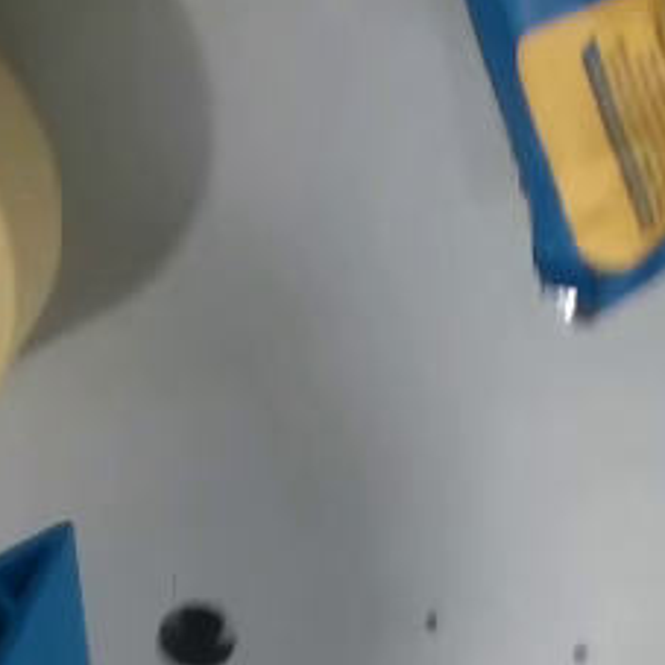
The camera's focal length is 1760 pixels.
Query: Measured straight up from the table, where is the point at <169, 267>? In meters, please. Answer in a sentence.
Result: Relative to the table, the height of the point at <169, 267> is 0.000 m.
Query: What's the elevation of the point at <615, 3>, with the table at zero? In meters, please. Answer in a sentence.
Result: Measured up from the table, the point at <615, 3> is at 0.029 m.
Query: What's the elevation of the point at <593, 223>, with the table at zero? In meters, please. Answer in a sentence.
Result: Measured up from the table, the point at <593, 223> is at 0.027 m.
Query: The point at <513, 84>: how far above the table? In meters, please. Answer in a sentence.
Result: Measured up from the table, the point at <513, 84> is at 0.024 m.
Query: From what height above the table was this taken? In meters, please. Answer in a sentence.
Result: The camera is 0.368 m above the table.
